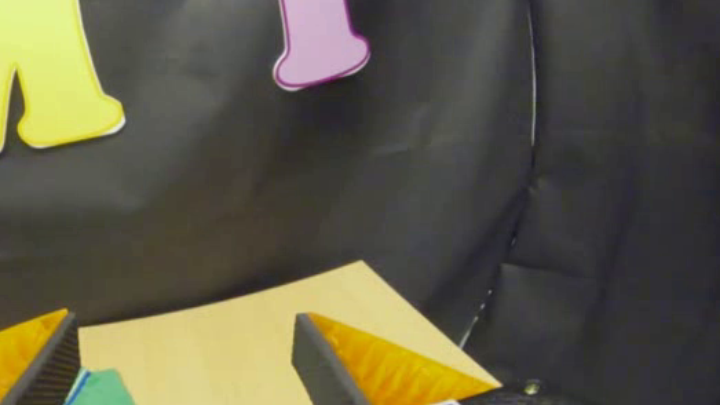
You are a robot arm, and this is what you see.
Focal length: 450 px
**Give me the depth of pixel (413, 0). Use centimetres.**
65.8

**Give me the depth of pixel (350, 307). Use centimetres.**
66.5

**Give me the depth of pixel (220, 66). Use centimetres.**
53.8

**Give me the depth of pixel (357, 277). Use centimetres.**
73.7

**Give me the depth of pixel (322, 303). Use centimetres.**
67.9

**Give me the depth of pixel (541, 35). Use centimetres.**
75.0

